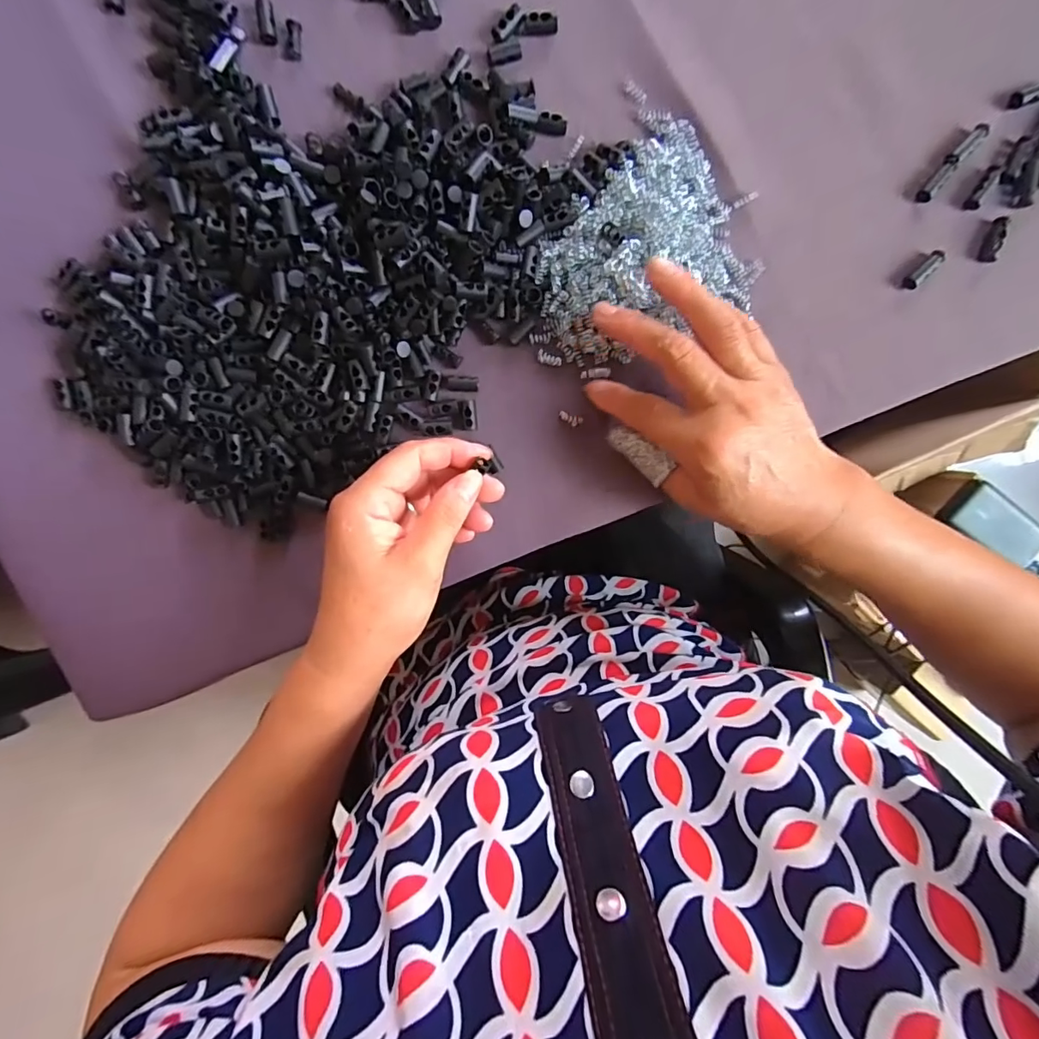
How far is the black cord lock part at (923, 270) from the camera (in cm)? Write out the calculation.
Edge pixels: (942, 250), (903, 289)
Real span ≈ 3.3 cm
Span in the image = sqrt((942 - 903)^2 + (289 - 250)^2) = 55 px
Focal length ≈ 510 px
Depth = focal length * real span / span in the image = 510 * 3.3 / 55 = 30.6 cm
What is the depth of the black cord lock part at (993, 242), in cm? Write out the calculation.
Edge pixels: (1003, 215), (983, 263)
Real span ≈ 3.1 cm
Span in the image = sqrt((1003 - 983)^2 + (263 - 215)^2) = 52 px
Depth = focal length * real span / span in the image = 510 * 3.1 / 52 = 30.4 cm
